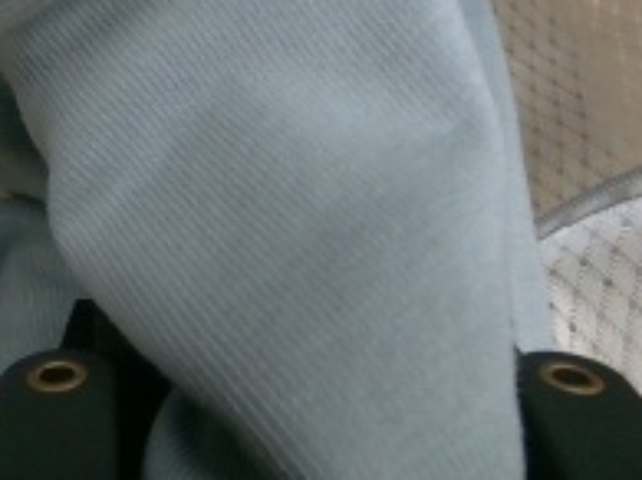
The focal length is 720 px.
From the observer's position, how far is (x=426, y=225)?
0.239 ft

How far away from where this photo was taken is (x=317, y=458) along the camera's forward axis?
66 millimetres

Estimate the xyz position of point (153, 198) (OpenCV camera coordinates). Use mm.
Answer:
(-17, -4, 72)

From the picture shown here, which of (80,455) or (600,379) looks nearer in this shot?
(80,455)

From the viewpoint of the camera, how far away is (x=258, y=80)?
7.7cm

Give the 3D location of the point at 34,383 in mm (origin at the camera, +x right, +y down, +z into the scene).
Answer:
(-30, 15, 72)

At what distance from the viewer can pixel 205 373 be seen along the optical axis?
6.9 centimetres

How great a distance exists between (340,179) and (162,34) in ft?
0.082

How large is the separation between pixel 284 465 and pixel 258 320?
14 millimetres

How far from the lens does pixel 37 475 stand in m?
0.058

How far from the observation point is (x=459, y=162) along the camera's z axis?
7.7 cm

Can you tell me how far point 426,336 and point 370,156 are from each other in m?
0.019

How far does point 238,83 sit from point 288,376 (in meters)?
0.031

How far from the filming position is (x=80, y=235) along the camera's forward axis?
2.78 inches

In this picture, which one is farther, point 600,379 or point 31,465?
point 600,379

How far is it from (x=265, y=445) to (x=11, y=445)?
2.3 cm

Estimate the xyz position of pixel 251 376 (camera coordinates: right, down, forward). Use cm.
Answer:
(-0.7, 1.3, 6.8)

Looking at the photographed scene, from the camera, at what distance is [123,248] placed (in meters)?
0.070

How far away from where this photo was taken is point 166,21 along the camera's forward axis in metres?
0.076
